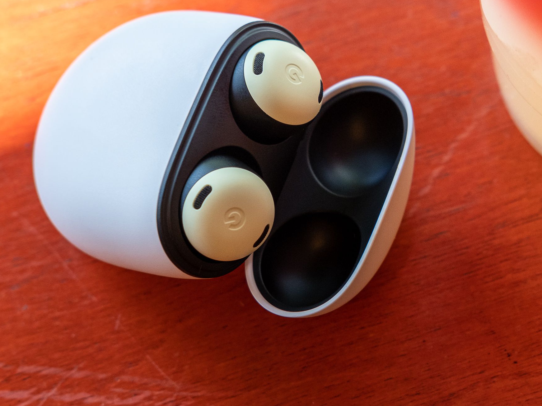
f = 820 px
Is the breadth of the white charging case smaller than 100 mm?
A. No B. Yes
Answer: B. Yes
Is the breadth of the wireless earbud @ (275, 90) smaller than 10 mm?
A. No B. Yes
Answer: A. No
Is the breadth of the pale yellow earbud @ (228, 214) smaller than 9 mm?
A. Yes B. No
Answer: B. No
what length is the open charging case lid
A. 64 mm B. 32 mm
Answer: A. 64 mm
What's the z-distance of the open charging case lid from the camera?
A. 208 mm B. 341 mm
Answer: A. 208 mm
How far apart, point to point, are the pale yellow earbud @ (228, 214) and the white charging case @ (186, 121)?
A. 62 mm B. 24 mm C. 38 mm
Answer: B. 24 mm
